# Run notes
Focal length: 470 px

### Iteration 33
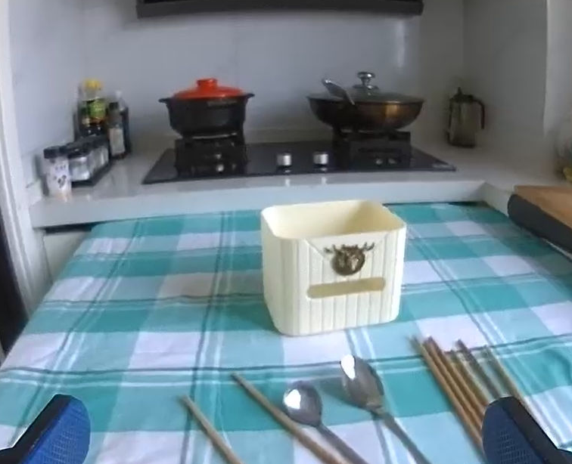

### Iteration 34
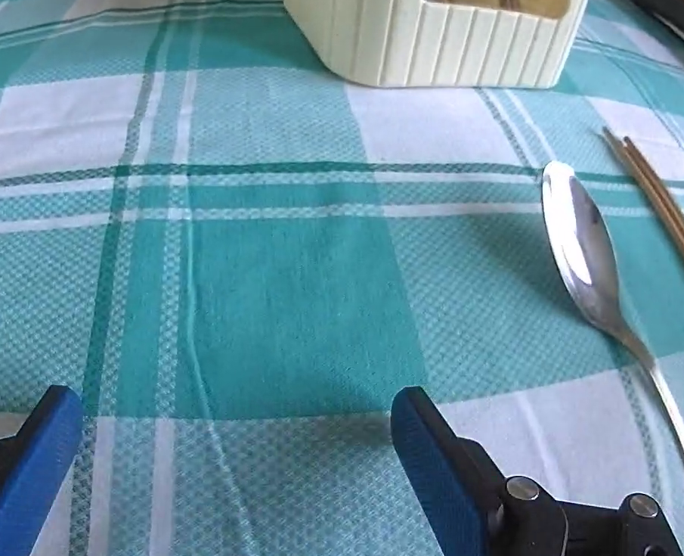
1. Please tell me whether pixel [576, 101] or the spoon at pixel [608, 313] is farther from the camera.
pixel [576, 101]
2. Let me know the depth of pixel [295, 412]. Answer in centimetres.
12.2
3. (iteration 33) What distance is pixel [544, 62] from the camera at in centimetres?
102.6
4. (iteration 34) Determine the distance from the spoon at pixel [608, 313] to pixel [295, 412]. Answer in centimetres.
12.0
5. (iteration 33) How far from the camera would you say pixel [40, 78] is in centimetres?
98.2
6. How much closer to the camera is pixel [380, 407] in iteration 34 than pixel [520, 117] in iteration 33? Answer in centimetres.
104.2
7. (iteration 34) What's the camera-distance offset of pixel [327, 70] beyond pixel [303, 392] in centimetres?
9.7
